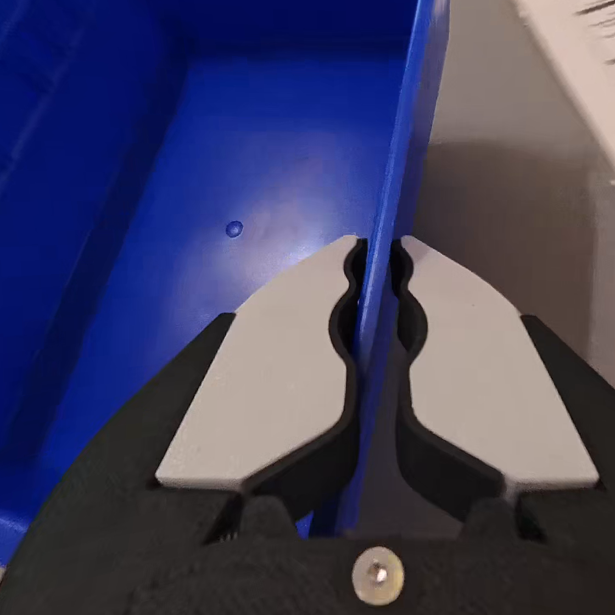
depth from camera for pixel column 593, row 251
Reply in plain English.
0.234 m.
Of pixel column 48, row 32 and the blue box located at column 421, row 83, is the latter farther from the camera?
no
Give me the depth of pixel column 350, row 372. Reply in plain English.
Its depth is about 0.082 m.
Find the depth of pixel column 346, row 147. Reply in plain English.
I'd estimate 0.234 m.
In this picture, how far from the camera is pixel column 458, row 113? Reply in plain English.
It's about 0.299 m away.
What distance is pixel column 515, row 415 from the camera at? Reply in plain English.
Roughly 0.070 m from the viewpoint.
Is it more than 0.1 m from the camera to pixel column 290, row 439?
no
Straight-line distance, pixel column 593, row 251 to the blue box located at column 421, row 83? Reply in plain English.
About 0.174 m apart.
